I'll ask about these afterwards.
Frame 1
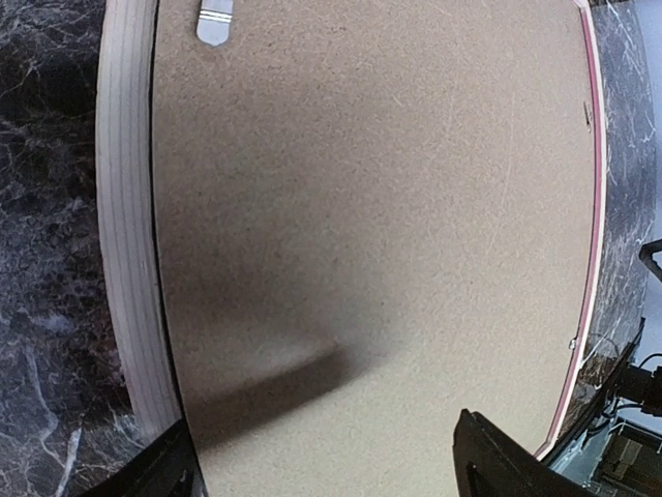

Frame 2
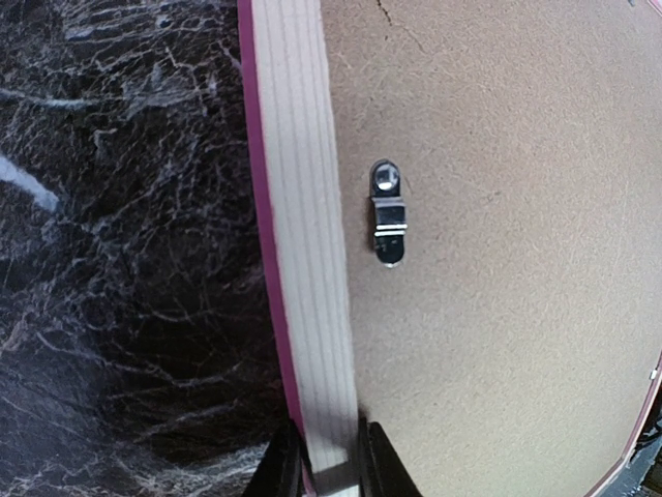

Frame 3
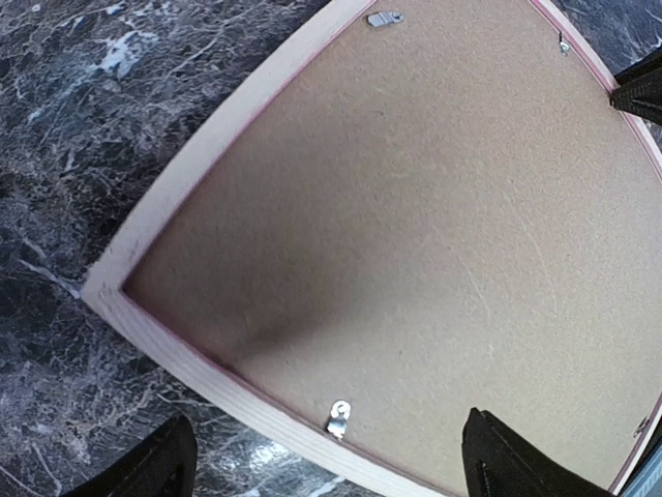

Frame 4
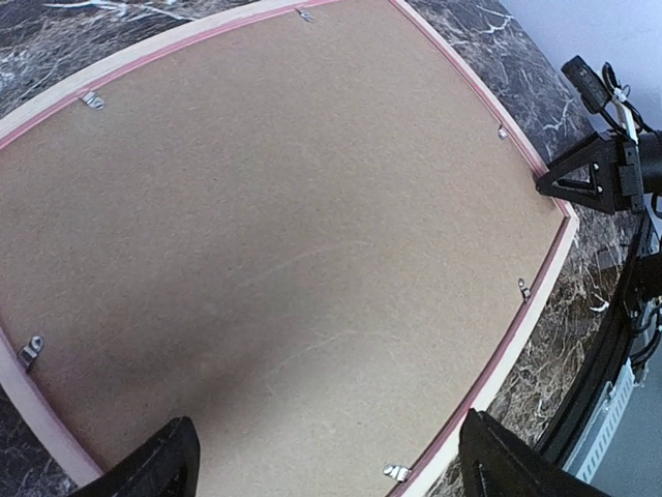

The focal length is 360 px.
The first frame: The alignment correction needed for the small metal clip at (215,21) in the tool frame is 3 cm to the left and 11 cm up.
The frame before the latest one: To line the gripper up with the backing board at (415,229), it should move 4 cm to the right and 3 cm up.
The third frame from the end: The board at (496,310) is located 7 cm from the end effector's fingertips.
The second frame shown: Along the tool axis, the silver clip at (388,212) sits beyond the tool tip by 2 cm.
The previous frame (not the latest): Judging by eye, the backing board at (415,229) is 17 cm from the camera.
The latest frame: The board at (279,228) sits 12 cm from the gripper's fingertips.
